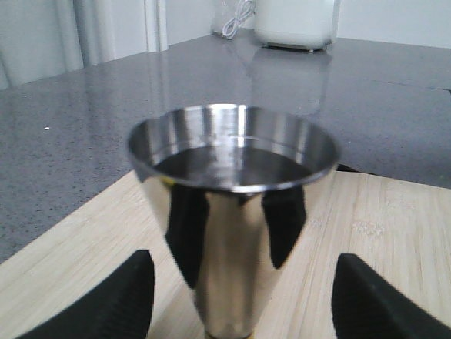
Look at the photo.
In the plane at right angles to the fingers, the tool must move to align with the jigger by 0.3 cm left and 3.7 cm up.
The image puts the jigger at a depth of 9.4 cm.
